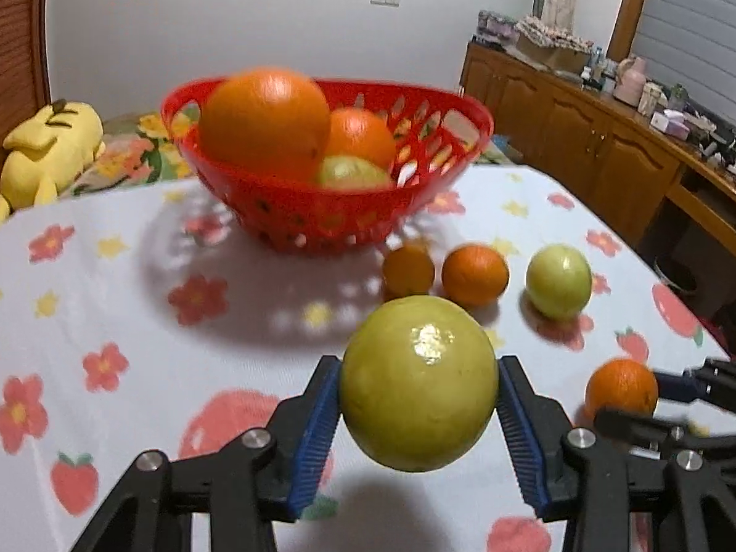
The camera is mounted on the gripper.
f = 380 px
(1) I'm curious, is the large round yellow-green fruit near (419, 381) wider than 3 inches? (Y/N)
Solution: N
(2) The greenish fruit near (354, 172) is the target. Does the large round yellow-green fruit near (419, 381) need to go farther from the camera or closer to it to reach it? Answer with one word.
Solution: farther
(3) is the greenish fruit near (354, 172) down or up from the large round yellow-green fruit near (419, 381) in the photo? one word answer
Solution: up
